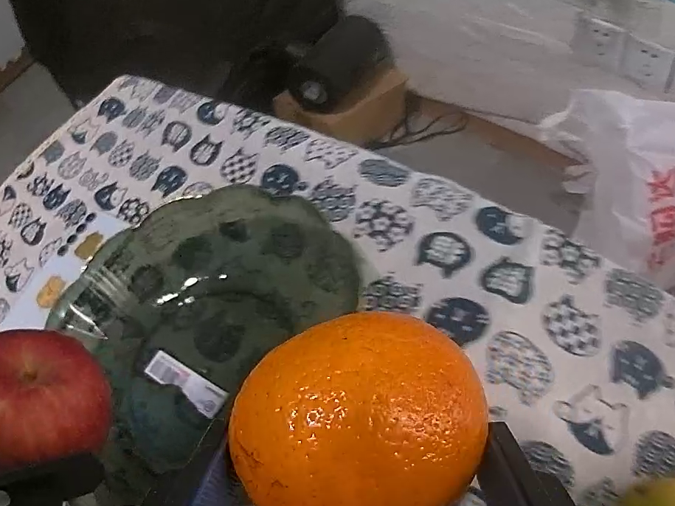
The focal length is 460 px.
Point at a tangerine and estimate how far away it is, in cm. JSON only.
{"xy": [359, 425], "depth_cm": 8.8}
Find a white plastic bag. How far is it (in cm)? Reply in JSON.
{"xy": [658, 156], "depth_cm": 50.7}
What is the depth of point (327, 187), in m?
0.346
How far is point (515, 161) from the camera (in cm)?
84.4
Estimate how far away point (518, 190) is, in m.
0.812
